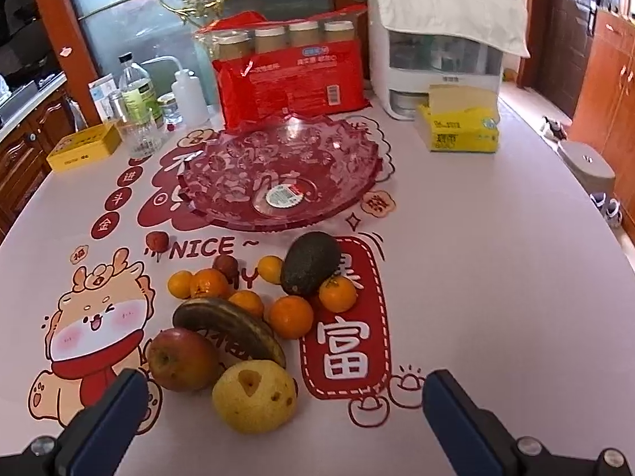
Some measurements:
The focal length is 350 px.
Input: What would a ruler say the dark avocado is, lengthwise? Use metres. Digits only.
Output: 0.077
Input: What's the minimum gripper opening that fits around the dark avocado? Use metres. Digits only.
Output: 0.052
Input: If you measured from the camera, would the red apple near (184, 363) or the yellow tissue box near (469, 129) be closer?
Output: red apple
